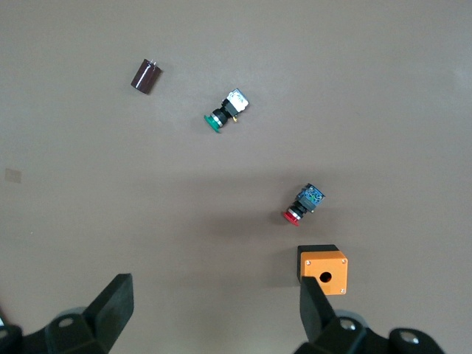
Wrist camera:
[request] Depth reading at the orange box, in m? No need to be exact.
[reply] Estimated at 0.51m.
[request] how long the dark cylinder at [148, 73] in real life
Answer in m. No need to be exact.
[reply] I'd put the dark cylinder at [148, 73] at 0.05m.
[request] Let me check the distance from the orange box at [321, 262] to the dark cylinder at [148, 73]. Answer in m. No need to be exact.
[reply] 0.45m
